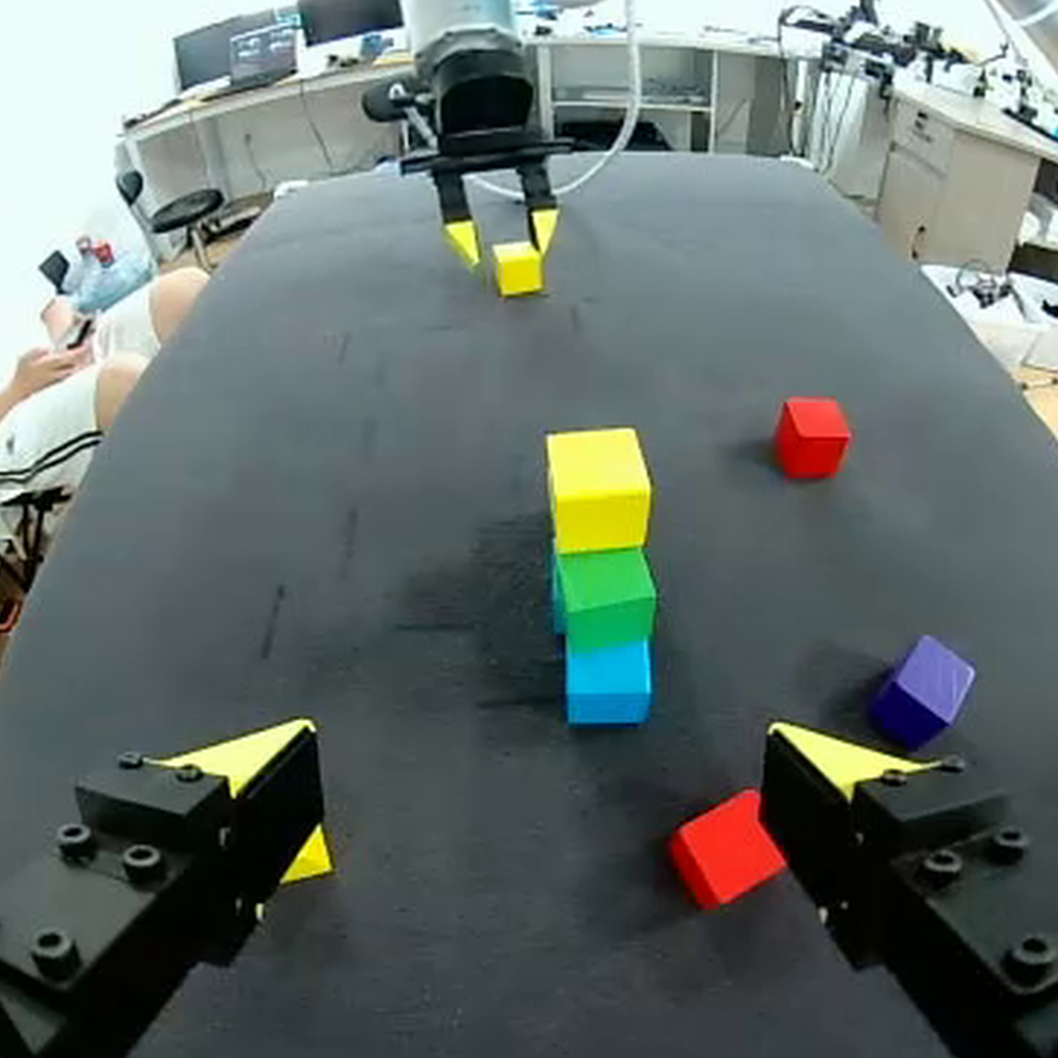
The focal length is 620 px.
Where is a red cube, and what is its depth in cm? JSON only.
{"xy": [727, 852], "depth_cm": 16.8}
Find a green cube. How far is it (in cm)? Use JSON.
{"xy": [610, 596], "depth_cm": 20.0}
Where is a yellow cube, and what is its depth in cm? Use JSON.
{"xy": [598, 479], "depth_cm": 19.4}
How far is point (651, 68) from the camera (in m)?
2.215
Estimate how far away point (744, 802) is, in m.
0.179
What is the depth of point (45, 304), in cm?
104.0
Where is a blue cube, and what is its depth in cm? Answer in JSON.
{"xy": [610, 683], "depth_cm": 21.0}
